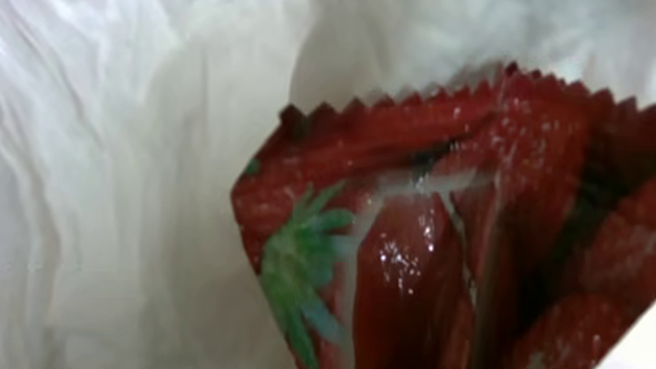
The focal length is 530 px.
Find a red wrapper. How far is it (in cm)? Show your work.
Location: (473, 220)
Edges: (315, 111), (595, 366)
Size in the image = √((595 - 315)² + (366 - 111)²) = 379 px
Actual size ≈ 6.1 cm
Depth = focal length · actual size / size in the image = 530 · 6.1 / 379 = 8.5 cm
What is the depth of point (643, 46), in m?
0.08
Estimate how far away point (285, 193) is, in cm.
9.2
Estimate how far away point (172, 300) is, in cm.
10.6
